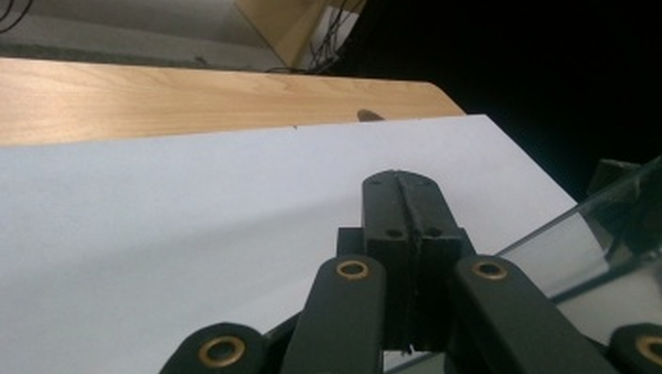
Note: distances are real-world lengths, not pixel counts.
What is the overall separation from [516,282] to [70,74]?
33.0 centimetres

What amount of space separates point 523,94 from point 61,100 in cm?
113.0

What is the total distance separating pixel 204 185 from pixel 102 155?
57 millimetres

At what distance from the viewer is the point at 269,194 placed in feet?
0.914

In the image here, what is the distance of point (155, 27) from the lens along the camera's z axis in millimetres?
1662

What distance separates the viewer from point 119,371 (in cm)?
16.5

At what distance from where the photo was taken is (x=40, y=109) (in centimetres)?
26.6

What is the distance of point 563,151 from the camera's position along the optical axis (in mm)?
1057

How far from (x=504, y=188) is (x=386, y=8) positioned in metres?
1.168

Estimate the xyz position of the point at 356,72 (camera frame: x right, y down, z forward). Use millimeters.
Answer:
(99, -439, 1577)

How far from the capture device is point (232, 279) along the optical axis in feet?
0.718

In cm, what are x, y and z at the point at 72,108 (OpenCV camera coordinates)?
(-17.0, -5.2, 27.9)

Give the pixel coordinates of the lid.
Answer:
[642,230]

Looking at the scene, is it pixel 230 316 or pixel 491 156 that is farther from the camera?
pixel 491 156

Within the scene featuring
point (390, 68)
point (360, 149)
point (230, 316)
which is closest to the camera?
point (230, 316)

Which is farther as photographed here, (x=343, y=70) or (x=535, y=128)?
(x=343, y=70)

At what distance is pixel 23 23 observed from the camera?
1.339 meters

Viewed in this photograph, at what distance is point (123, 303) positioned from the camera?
0.605 feet
